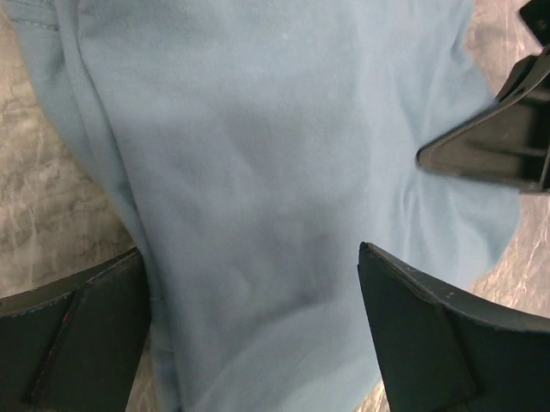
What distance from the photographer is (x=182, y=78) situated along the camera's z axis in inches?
6.17

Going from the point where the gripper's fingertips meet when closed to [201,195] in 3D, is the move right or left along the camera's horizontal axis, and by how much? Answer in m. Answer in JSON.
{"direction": "left", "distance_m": 0.028}

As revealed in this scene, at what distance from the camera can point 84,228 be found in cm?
13.6

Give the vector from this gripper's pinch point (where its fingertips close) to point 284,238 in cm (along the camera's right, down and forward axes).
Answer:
(1.2, -0.1, 3.8)

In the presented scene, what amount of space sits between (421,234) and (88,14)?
236 millimetres

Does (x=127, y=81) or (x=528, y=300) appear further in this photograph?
(x=528, y=300)

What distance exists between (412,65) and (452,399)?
0.790ft

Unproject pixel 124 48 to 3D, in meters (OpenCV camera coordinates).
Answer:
(-0.064, -0.068, 0.142)

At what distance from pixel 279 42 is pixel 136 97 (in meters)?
0.09

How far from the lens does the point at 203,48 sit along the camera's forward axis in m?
0.16

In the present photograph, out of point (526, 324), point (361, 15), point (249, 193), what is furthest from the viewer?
point (361, 15)

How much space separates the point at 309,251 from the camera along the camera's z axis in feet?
0.64

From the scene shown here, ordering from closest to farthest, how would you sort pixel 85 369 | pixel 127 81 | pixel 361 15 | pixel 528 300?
pixel 85 369 → pixel 127 81 → pixel 361 15 → pixel 528 300

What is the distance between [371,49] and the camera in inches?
8.73

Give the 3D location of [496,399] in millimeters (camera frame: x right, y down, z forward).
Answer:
(41, 35, 61)

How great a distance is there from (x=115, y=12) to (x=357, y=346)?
21.7 centimetres

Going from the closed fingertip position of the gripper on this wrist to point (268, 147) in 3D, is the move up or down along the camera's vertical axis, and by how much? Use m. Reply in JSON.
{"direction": "up", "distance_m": 0.051}

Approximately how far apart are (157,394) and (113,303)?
0.07 m

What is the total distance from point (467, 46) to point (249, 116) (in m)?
0.26

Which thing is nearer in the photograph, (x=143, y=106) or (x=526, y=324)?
(x=526, y=324)

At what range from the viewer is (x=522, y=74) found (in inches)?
9.39

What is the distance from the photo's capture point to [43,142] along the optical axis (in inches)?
5.02

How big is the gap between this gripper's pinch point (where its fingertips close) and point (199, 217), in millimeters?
33

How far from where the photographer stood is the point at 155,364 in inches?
5.99

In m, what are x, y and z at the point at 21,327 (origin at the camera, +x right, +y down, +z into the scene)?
(-0.050, 0.024, 0.066)

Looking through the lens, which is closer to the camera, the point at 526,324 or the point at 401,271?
the point at 526,324

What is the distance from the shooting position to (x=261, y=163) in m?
0.18
